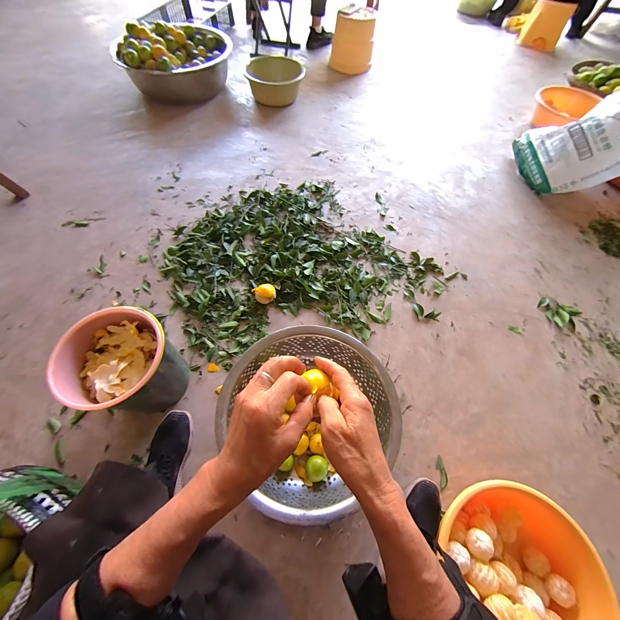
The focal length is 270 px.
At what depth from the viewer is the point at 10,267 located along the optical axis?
95.1 centimetres

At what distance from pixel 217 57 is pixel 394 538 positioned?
6.606 ft

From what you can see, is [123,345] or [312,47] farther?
[312,47]

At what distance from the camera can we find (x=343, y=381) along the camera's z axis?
29.3cm

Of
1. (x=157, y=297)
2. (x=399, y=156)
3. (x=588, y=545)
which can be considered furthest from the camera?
(x=399, y=156)

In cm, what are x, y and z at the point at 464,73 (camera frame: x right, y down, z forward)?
(102.6, -156.7, 180.6)

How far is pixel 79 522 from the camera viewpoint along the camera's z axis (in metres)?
0.274

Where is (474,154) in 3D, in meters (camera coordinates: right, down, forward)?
(0.812, -0.766, 1.344)

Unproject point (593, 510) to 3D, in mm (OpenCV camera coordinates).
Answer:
(695, 492, 668)

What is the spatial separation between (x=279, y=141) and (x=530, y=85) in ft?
5.504

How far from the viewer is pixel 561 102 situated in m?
1.402

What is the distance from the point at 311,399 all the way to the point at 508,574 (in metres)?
0.634

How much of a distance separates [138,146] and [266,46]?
126.9cm

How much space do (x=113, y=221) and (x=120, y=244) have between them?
5.46 inches

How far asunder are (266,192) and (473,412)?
1.078m

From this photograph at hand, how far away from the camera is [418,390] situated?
795 mm

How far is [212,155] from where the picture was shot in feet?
4.288

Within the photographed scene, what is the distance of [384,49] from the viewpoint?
1.856 m

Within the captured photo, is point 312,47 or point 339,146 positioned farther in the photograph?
point 312,47

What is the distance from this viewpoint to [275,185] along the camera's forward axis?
3.876 feet

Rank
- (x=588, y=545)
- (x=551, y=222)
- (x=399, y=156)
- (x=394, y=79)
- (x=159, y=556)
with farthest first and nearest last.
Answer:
1. (x=394, y=79)
2. (x=399, y=156)
3. (x=551, y=222)
4. (x=588, y=545)
5. (x=159, y=556)

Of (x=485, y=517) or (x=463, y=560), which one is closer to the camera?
(x=463, y=560)

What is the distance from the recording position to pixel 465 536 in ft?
1.872
